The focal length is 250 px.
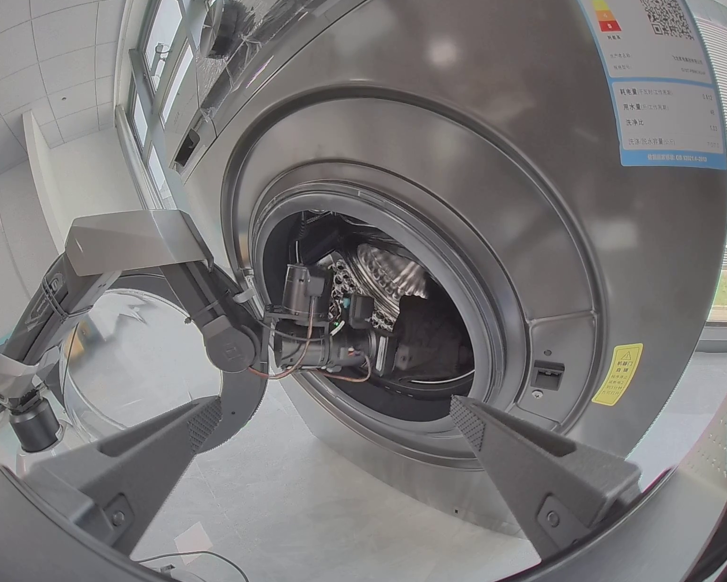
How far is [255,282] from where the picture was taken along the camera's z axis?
13.71 inches

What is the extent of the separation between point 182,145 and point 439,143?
0.34 meters

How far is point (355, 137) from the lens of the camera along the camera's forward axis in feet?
0.47

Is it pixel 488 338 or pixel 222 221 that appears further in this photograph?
pixel 222 221

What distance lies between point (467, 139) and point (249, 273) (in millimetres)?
336

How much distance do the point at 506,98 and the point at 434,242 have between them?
0.09 metres

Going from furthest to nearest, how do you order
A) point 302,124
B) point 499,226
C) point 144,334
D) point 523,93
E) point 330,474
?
point 330,474
point 144,334
point 302,124
point 499,226
point 523,93

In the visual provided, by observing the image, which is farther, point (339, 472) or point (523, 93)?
point (339, 472)

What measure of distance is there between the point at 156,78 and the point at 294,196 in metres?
2.72

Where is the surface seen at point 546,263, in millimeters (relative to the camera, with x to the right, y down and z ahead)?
(101, -13, 119)

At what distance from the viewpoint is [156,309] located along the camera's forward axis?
28.5 cm

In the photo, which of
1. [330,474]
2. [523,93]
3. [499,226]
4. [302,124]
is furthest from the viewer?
[330,474]

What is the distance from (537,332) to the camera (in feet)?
0.47

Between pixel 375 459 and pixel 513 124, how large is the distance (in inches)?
20.79

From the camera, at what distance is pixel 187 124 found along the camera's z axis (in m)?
0.22

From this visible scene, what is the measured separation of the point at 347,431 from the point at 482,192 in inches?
17.66

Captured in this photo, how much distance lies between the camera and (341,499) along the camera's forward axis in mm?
475

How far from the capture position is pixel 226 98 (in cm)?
16.7

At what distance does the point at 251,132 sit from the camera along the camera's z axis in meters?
0.18

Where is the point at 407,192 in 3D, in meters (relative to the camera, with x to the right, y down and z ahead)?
(0.029, -0.062, 0.150)

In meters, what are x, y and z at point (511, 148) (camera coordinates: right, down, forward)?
(0.073, -0.066, 0.098)

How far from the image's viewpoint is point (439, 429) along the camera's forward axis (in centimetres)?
25.9
